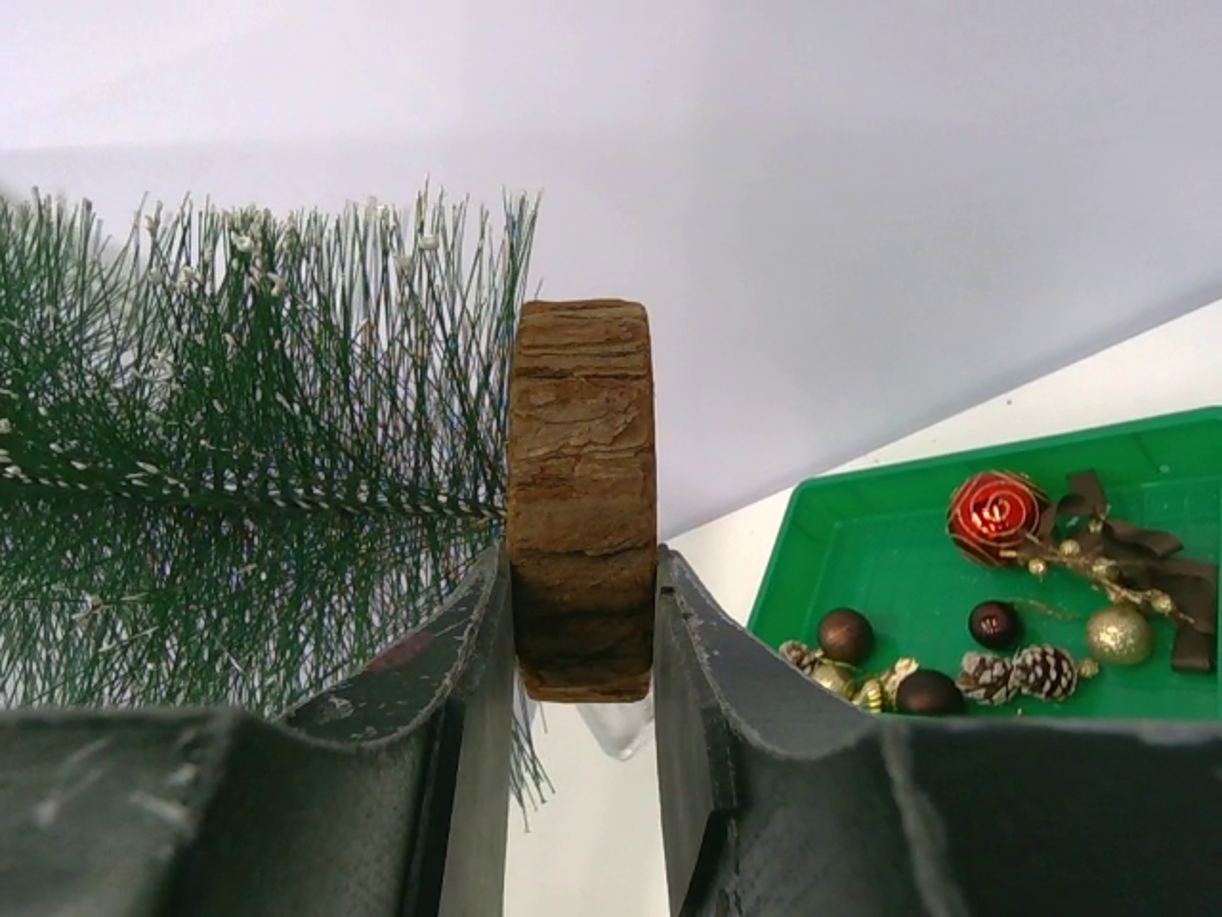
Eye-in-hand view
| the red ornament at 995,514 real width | 6.2 cm. |
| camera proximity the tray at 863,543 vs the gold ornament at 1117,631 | The gold ornament. |
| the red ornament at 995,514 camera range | 56.1 cm. |
